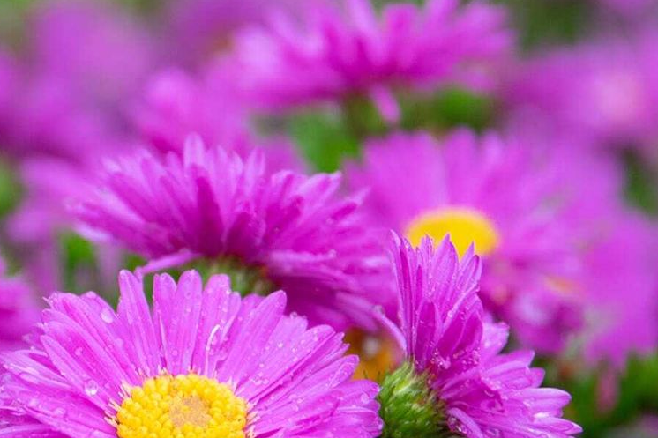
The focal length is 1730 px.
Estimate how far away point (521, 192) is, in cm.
22.1
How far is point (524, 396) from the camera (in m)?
0.16
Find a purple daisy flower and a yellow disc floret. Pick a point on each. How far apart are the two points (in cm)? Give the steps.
Purple daisy flower: at (205, 426), depth ≈ 16.0 cm
Yellow disc floret: at (182, 423), depth ≈ 15.9 cm
Offset across the image ≈ 0.2 cm
Depth offset = 16.0 − 15.9 = 0.1 cm
Total distance = √(offset across the image² + depth offset²) = √(0.2² + 0.1²) = 0.2 cm
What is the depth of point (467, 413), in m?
0.16
